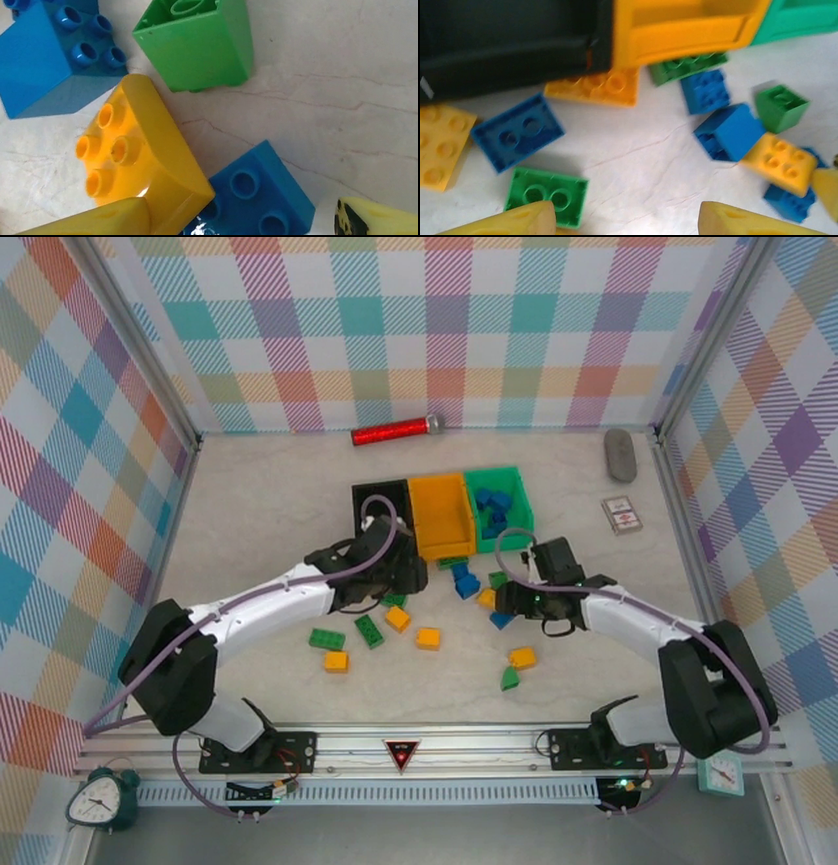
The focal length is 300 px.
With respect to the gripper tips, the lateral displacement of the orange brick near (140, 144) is 3.3 centimetres left.
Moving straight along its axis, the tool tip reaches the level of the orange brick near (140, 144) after 1.3 centimetres.
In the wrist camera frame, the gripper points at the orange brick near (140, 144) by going up.
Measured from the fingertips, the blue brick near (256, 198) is 0.8 centimetres away.
